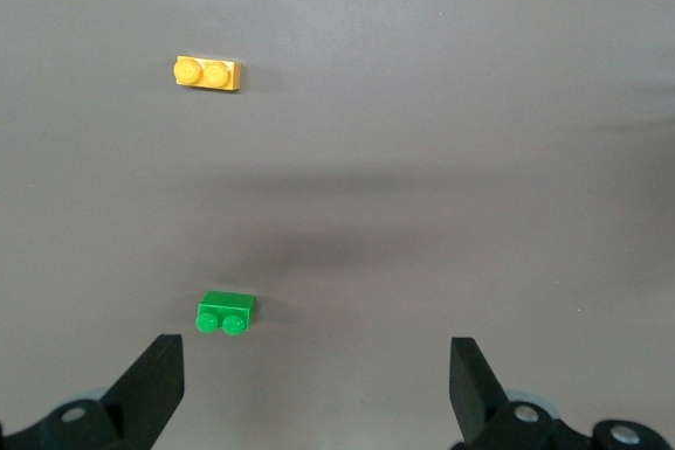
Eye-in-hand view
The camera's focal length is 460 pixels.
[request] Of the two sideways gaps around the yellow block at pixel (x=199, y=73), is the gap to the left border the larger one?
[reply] no
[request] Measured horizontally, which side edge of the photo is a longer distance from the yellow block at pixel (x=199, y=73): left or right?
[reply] right
